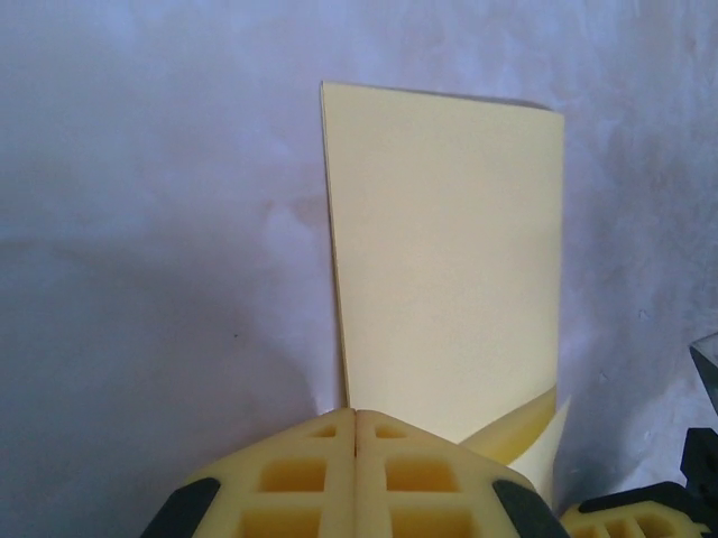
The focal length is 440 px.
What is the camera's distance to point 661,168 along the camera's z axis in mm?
225

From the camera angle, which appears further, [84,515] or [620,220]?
[620,220]

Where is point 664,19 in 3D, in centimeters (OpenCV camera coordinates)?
(15.2, -12.3, 21.2)

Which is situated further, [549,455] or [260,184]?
[549,455]

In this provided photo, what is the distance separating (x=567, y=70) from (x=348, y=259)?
118mm

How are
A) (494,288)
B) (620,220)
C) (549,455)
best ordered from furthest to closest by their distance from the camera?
(620,220) > (549,455) > (494,288)

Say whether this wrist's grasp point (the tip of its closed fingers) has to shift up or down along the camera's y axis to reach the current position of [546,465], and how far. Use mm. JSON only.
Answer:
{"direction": "down", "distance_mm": 41}

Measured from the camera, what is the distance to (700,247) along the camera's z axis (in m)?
0.284

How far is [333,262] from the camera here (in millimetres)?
98

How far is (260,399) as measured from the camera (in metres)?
0.089

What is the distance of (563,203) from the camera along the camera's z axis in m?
0.162

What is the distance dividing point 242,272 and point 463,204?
6.9 centimetres

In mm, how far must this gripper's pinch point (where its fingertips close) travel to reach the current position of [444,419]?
42

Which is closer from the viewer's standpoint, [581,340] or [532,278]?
[532,278]

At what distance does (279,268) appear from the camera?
0.292ft

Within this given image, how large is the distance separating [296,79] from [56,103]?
0.140 feet

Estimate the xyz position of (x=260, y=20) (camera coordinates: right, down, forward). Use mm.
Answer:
(-17, -47, 82)

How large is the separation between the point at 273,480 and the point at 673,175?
266 millimetres

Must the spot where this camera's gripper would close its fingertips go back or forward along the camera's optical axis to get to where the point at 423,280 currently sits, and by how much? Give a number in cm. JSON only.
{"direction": "forward", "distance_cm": 2.3}

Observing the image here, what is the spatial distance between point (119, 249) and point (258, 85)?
0.129 feet

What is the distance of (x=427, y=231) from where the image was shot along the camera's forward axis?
0.116 meters

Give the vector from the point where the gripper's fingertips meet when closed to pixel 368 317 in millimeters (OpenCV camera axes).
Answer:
(3, -24, 11)

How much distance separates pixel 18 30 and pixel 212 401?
0.212ft

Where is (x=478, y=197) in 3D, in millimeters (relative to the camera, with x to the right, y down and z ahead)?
(37, -22, 129)

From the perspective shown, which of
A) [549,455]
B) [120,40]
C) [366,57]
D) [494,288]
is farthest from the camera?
[549,455]

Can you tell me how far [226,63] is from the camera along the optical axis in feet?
0.258

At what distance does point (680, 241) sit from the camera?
255 mm
